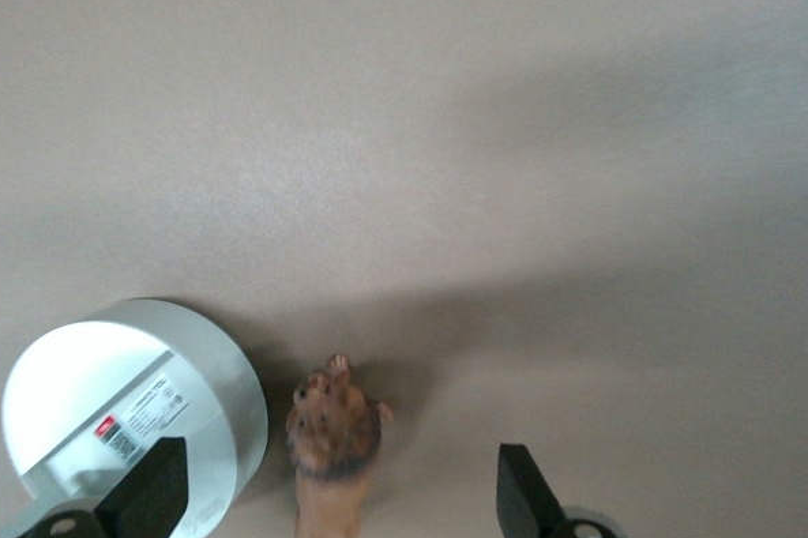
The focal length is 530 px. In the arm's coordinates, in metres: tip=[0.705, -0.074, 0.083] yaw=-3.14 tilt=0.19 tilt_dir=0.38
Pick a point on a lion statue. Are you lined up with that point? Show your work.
Lion statue: at (331, 466)
Where the gripper would land: (355, 445)
Offset right in the picture ≈ -0.007 m
Offset up in the picture ≈ -0.005 m
Picture right, in the arm's axes = (cos(yaw), sin(yaw)) = (cos(-3.14), sin(-3.14)) = (-1.000, -0.002)
Picture up, in the arm's axes = (-sin(yaw), cos(yaw)) = (0.002, -1.000)
Move = offset right * picture right + offset up * picture up = -0.007 * (-1.000, -0.002) + (-0.005) * (0.002, -1.000) = (0.007, 0.005) m
Goal = tip + move = (0.705, -0.074) + (0.007, 0.005) = (0.712, -0.069) m
Length of the move = sqrt(0.007^2 + 0.005^2) = 0.009 m
Lined up (within 0.02 m)? 0.009 < 0.02, so yes
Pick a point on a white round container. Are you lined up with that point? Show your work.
White round container: at (127, 418)
Where the gripper would land: (355, 445)
Offset right in the picture ≈ -0.118 m
Offset up in the picture ≈ -0.016 m (measured parallel to the ground, though from here the point appears above the landing spot)
Picture right, in the arm's axes = (cos(yaw), sin(yaw)) = (cos(-3.14), sin(-3.14)) = (-1.000, -0.002)
Picture up, in the arm's axes = (-sin(yaw), cos(yaw)) = (0.002, -1.000)
Move = offset right * picture right + offset up * picture up = -0.118 * (-1.000, -0.002) + (-0.016) * (0.002, -1.000) = (0.118, 0.016) m
Goal = tip + move = (0.705, -0.074) + (0.118, 0.016) = (0.823, -0.058) m
Length of the move = sqrt(0.118^2 + 0.016^2) = 0.119 m
Lined up (within 0.02 m)? 0.119 >= 0.02, so no
